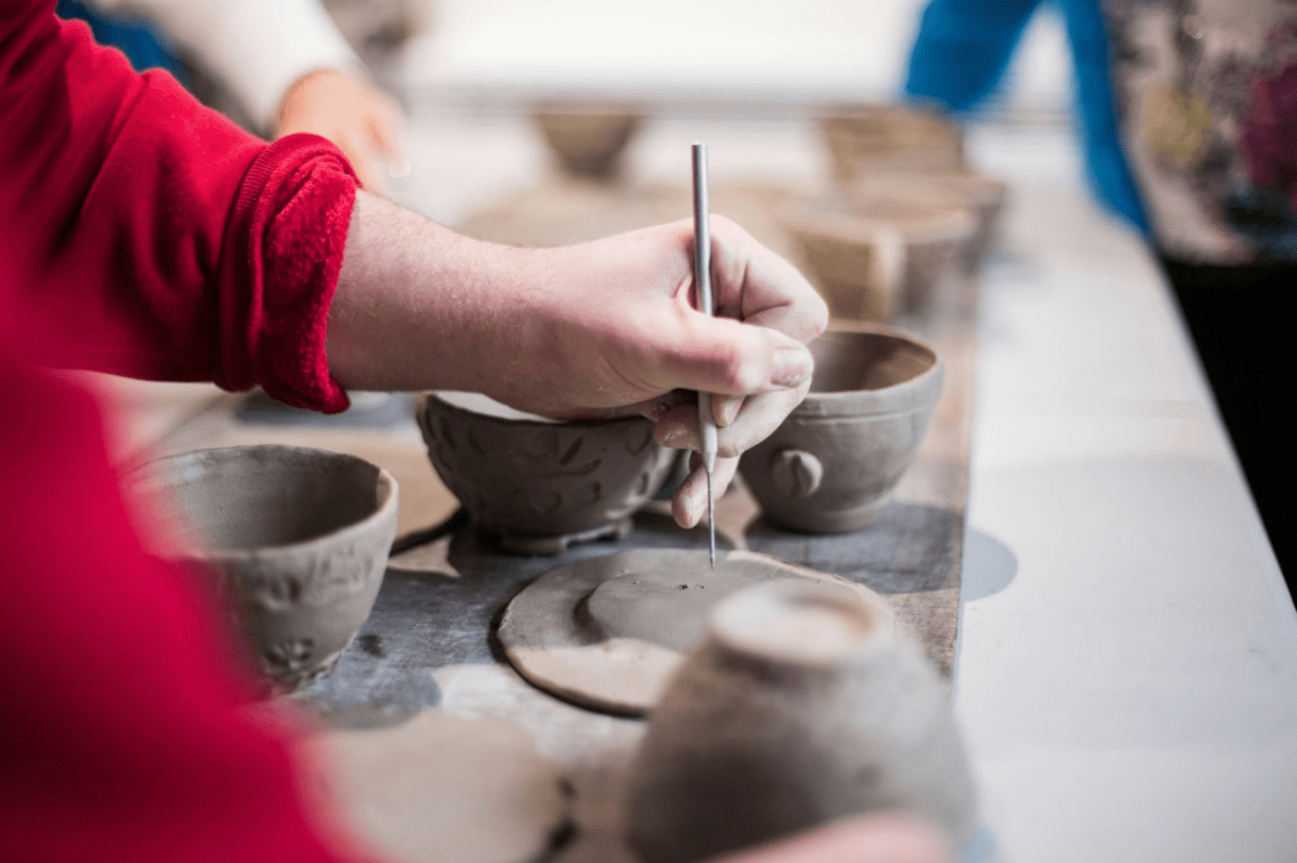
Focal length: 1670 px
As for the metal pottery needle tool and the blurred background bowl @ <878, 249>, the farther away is the blurred background bowl.
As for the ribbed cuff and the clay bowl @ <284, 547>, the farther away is the ribbed cuff.
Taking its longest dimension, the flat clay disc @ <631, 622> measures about 13 cm.
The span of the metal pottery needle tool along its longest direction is 15 cm.
